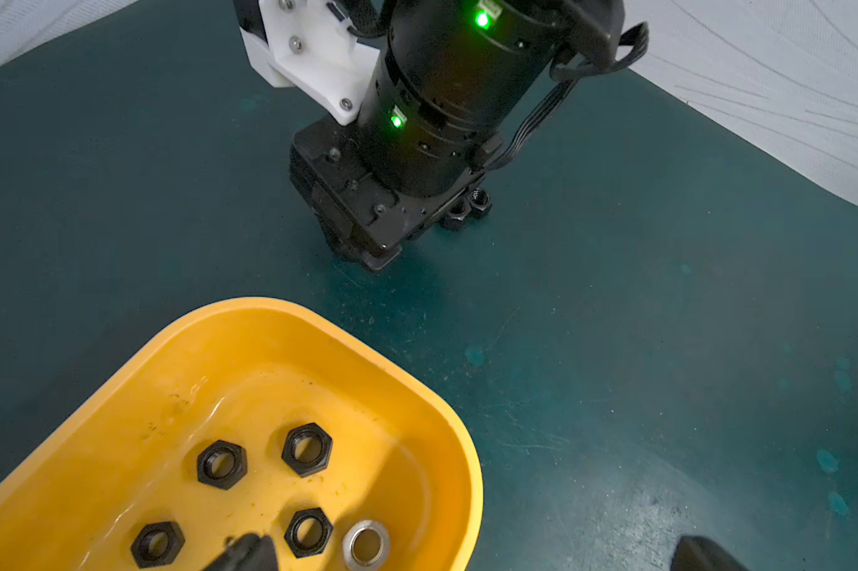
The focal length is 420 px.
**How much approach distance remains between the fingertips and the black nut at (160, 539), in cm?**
7.6

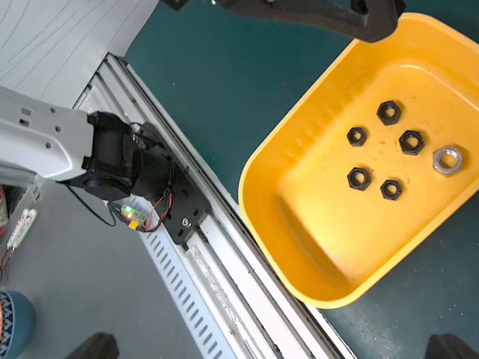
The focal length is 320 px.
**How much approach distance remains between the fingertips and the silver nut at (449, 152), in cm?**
21.9

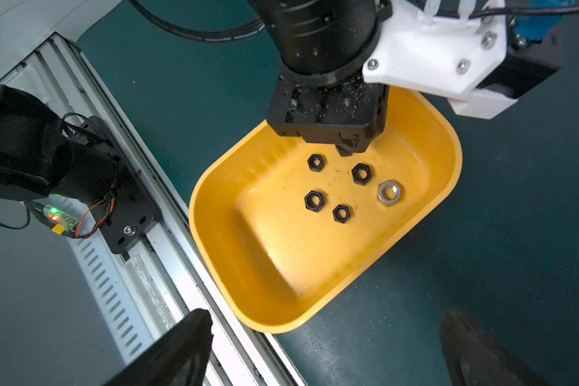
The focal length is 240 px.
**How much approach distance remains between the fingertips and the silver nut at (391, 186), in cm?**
17.9

